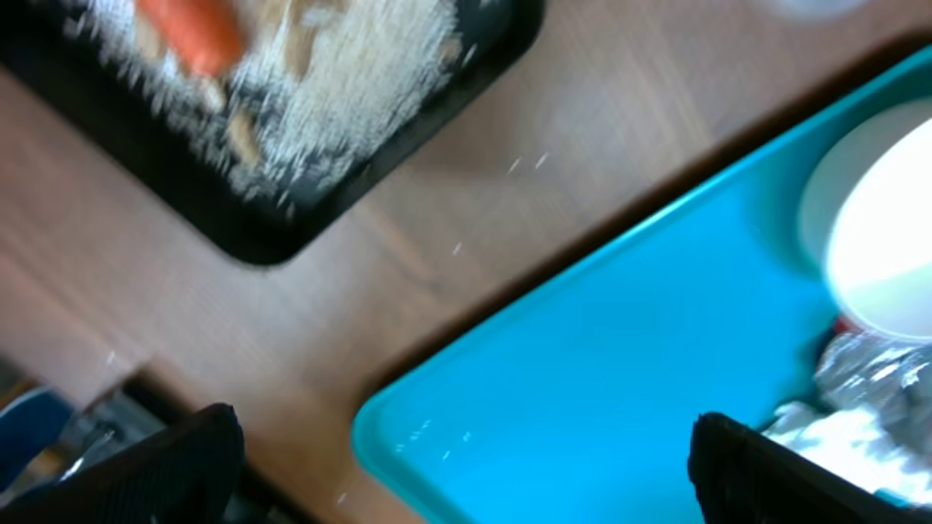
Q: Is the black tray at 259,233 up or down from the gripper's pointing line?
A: Down
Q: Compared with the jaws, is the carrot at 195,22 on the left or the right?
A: Left
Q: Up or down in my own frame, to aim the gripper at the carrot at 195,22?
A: Up
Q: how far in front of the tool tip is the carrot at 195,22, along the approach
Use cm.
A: 14.0 cm
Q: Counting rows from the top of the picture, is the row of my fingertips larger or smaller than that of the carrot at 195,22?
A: Larger
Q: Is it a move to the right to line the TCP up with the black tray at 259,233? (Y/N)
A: N
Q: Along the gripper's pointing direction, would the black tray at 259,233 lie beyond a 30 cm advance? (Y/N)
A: N
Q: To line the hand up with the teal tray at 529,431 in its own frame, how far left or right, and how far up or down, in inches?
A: Right by 1.7 in; down by 6.8 in
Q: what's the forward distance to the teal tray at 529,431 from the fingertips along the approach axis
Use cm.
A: 16.8 cm
